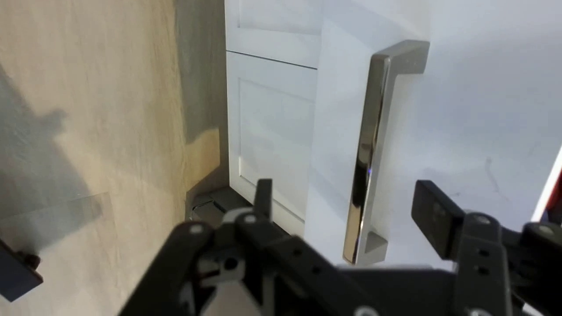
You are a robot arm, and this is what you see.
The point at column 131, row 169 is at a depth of 32.8in.
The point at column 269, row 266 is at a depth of 3.8in.
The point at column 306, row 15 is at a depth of 21.7in.
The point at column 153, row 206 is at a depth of 35.9in.
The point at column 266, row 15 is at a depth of 25.0in.
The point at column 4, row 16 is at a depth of 23.3in.
